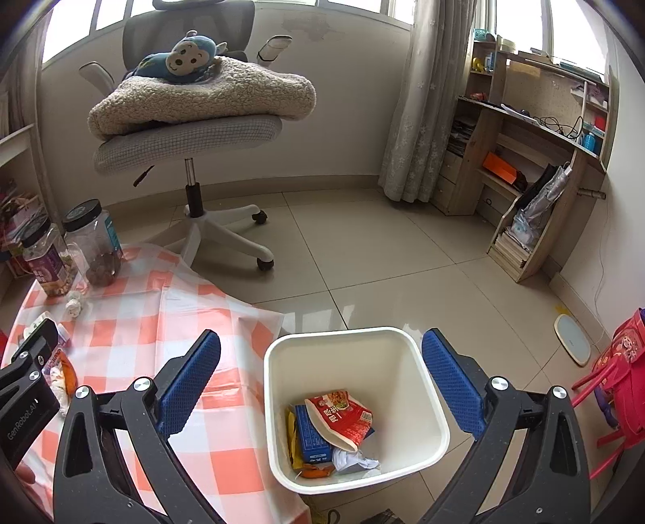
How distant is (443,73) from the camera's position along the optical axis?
0.837 m

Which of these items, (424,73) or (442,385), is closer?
(442,385)

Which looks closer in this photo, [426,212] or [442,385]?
[442,385]

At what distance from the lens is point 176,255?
52.6cm

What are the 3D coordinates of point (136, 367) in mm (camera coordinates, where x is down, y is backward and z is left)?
(151, -263, 271)

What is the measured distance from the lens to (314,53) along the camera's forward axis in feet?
2.945

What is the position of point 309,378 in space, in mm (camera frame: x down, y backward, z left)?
(200, -403, 23)

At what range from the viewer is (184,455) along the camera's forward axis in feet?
0.628

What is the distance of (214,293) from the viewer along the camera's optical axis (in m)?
0.427

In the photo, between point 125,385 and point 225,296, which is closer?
point 125,385

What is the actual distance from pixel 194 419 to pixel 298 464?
0.843ft

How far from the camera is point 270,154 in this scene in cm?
119.5

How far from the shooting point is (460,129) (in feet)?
3.664

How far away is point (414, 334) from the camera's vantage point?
0.690m

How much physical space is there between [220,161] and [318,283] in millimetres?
833

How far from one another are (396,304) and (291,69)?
114.8 cm

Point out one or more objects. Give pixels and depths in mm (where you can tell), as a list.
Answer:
- orange wrapper (315, 472): 360 mm
- red packet (343, 411): 431 mm
- white bin (278, 403)
- desk (536, 161)
- blue box (313, 435): 406 mm

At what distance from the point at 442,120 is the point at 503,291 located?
2.948ft
